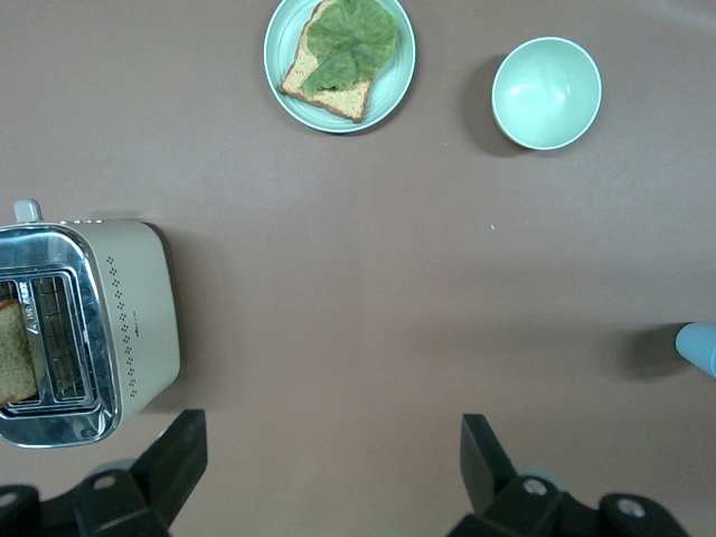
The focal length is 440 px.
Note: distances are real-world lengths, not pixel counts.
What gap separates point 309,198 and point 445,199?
191 mm

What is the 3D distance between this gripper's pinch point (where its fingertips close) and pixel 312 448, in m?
0.541

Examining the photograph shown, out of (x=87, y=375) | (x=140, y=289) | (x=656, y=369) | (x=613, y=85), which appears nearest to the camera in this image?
(x=87, y=375)

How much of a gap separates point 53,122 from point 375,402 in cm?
60.9

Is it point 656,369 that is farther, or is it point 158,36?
point 656,369

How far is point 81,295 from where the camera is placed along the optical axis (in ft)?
1.496

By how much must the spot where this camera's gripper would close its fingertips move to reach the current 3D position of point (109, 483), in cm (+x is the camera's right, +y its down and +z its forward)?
(-5.1, -1.1, -6.1)

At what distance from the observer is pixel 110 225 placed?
20.98 inches

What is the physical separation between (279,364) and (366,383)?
133mm

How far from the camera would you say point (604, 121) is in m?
0.586

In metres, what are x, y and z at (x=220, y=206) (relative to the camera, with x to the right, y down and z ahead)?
(-0.199, -0.095, 0.614)

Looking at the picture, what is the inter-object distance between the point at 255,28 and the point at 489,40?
1.032ft

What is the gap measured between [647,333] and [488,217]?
291mm

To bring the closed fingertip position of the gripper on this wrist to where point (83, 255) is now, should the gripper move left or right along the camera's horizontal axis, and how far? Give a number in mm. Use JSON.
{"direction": "left", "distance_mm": 283}

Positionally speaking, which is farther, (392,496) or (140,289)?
(392,496)

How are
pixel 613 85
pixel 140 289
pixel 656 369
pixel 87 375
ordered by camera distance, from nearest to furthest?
pixel 87 375
pixel 140 289
pixel 613 85
pixel 656 369

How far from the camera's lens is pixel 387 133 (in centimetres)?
59.5

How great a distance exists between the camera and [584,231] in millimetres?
607

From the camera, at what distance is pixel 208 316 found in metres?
0.636

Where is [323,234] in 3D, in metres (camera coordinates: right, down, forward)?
(-0.053, -0.055, 0.616)

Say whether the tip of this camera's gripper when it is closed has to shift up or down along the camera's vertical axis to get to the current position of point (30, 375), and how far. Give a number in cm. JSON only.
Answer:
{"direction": "down", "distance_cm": 5.0}

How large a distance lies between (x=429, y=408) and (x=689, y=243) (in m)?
0.439

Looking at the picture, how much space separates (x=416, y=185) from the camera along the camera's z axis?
0.604 metres

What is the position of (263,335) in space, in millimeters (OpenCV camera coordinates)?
(-144, 91, 639)

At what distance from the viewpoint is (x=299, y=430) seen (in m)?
0.658

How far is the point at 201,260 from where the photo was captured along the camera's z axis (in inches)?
24.61

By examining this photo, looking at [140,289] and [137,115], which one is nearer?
[140,289]
